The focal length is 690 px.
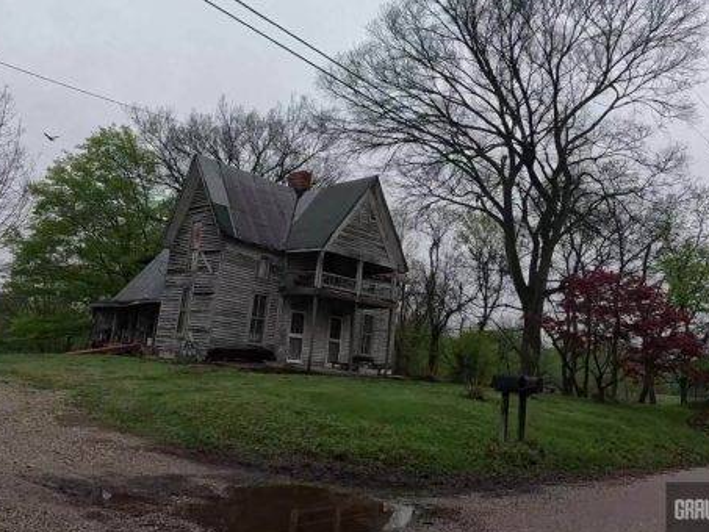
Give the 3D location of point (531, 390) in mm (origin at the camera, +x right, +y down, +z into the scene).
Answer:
(2906, 2050, 11522)

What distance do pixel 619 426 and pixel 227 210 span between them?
15779 mm

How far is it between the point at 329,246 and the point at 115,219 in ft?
67.0

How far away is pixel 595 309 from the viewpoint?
2348 cm

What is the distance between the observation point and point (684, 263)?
3220 cm

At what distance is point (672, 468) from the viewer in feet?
51.3

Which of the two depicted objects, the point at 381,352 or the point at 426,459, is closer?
the point at 426,459

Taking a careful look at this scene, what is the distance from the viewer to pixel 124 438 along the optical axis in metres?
9.99

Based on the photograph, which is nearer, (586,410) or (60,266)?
(586,410)

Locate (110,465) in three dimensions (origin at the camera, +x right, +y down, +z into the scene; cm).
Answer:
(-291, 238, 814)

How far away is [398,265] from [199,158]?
9.54 meters

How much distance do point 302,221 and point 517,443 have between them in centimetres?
1845

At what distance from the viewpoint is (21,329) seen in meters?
41.8

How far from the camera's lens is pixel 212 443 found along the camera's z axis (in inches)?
395

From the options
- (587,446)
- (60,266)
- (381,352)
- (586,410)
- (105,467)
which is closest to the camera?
(105,467)

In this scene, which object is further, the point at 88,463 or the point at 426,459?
the point at 426,459

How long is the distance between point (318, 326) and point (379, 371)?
329 cm

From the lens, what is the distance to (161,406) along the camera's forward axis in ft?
40.1

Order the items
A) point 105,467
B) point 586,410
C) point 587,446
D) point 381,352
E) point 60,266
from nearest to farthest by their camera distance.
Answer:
point 105,467, point 587,446, point 586,410, point 381,352, point 60,266

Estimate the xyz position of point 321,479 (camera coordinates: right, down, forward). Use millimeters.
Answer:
(-428, 2765, 8946)

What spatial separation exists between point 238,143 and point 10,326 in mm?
20011

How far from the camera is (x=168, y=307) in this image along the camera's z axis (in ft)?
91.8

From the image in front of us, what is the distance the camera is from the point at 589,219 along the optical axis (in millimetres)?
28131
